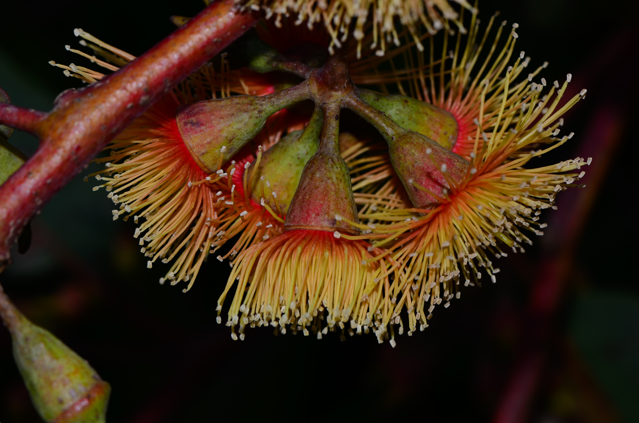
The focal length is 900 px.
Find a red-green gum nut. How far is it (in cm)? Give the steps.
Location: (324, 186)
Endpoints: (320, 229), (335, 101)
Size in pixels = sqrt((335 - 320)^2 + (229 - 101)^2) = 129 px
Actual size: about 1.6 cm
Depth = focal length * actual size / size in pixels = 900 * 1.6 / 129 = 11.2 cm
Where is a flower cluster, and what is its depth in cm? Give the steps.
Location: (338, 170)
Endpoints: (97, 189), (588, 158)
Size in pixels = sqrt((588 - 97)^2 + (189 - 158)^2) = 492 px
Actual size: about 6.5 cm
Depth = focal length * actual size / size in pixels = 900 * 6.5 / 492 = 11.9 cm
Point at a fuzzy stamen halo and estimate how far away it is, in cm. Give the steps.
Location: (484, 204)
Endpoints: (405, 289), (583, 91)
Size in pixels = sqrt((583 - 405)^2 + (289 - 91)^2) = 266 px
Actual size: about 3.4 cm
Depth = focal length * actual size / size in pixels = 900 * 3.4 / 266 = 11.5 cm
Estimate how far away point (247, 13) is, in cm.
10.5
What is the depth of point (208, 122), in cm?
11.6
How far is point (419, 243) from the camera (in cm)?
12.0
